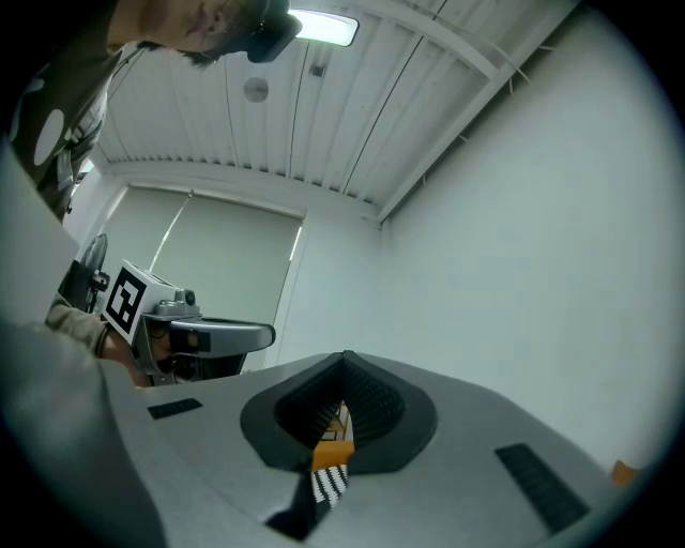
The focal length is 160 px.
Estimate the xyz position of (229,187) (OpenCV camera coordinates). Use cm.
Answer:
(-135.2, -100.4, 156.5)

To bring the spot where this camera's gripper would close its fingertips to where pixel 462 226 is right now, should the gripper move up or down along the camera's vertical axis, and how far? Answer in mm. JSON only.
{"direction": "up", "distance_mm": 380}

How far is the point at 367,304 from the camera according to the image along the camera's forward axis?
174.6 centimetres

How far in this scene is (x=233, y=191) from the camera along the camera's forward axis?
62.54 inches

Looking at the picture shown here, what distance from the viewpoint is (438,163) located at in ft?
4.381

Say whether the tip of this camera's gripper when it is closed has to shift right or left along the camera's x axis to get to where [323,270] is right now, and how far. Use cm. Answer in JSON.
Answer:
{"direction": "left", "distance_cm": 19.9}

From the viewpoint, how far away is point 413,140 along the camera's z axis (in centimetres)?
111.6

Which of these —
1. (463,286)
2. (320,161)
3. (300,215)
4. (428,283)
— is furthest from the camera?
(300,215)

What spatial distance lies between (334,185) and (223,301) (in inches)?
69.48

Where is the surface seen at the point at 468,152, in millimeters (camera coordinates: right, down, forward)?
(1043, -999, 961)

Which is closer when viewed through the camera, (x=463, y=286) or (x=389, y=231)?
(x=463, y=286)

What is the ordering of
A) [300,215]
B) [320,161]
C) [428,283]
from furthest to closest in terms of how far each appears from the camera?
[300,215] > [320,161] > [428,283]

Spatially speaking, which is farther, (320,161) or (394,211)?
(394,211)

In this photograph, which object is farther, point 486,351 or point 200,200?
point 200,200

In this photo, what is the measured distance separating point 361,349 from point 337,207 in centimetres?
168.0

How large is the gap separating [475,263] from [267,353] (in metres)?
1.749

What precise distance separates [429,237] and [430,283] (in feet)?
1.384

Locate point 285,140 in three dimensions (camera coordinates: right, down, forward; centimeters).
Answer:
(-57.1, -129.6, 128.6)

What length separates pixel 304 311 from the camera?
151.2 cm

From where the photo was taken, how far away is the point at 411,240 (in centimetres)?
154.8

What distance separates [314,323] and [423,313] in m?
0.987

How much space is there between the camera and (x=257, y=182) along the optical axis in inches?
65.24

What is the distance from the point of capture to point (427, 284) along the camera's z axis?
1205 millimetres

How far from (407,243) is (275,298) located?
1.489 m

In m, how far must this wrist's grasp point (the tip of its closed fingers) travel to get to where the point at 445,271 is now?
1.219

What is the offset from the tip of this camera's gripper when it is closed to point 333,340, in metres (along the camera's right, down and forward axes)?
(-0.090, 0.628, 1.417)

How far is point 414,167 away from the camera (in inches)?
53.35
